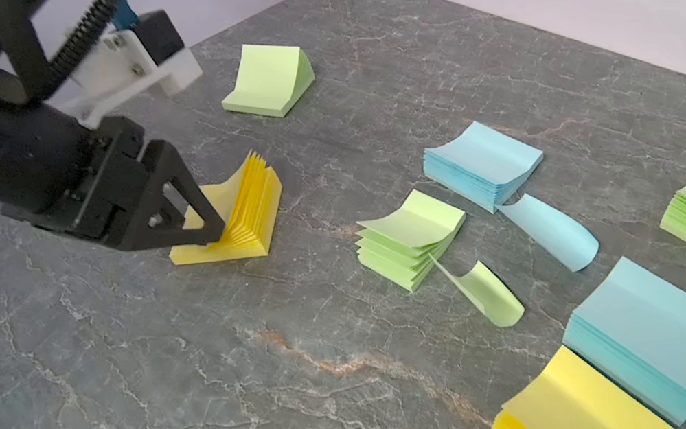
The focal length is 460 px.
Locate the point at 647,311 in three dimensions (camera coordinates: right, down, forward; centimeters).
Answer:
(19.6, 5.8, 26.7)

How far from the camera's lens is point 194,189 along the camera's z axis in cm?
32.0

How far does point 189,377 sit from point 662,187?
1.268 ft

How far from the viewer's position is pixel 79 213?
26.7 centimetres

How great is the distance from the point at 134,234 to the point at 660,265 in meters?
0.35

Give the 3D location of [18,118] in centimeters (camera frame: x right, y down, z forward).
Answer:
(-15.2, -4.3, 25.3)

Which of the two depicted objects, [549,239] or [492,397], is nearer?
[492,397]

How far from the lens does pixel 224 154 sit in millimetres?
496

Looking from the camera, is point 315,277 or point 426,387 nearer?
point 426,387

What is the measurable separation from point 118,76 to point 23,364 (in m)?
0.22

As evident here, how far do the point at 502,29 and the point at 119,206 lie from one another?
1.593 ft

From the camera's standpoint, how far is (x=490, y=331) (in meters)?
0.30

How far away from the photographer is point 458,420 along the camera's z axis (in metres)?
0.27

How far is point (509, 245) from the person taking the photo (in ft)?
1.12

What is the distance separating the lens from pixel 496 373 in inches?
11.00

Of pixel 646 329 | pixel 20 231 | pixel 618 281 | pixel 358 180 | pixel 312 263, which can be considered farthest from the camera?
pixel 20 231

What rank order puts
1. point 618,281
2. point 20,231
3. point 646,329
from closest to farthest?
point 646,329 < point 618,281 < point 20,231

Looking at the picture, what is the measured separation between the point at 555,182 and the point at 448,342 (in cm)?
17.2

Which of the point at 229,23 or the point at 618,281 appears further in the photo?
the point at 229,23

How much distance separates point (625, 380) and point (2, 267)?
19.54 inches

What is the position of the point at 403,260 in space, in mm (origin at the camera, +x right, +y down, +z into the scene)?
(46, 30, 326)

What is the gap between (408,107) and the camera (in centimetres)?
49.1

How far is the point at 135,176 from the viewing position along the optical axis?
0.28m
